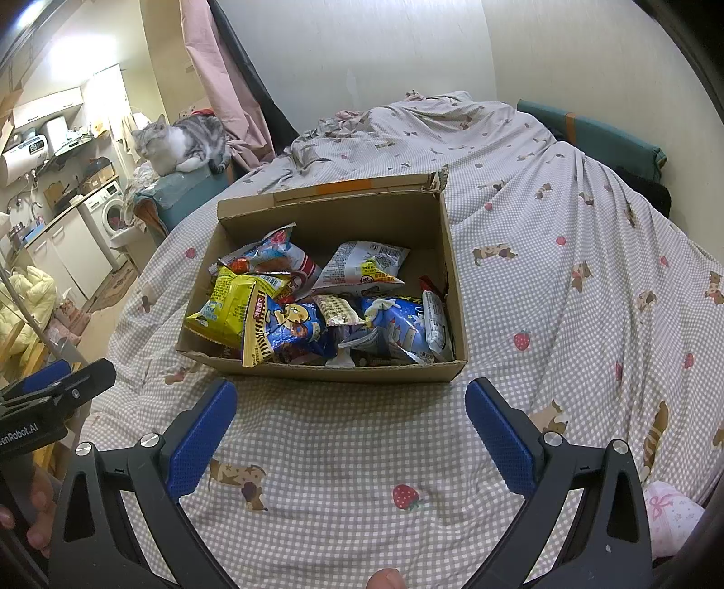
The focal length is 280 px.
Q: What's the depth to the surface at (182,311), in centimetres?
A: roughly 41.3 cm
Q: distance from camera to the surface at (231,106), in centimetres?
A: roughly 82.7 cm
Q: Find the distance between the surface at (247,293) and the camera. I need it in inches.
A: roughly 10.3 in
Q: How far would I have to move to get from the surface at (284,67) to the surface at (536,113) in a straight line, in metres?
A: roughly 1.363 m
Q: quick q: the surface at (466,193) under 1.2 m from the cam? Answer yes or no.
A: yes
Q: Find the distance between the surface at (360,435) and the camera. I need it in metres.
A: roughly 0.240 m
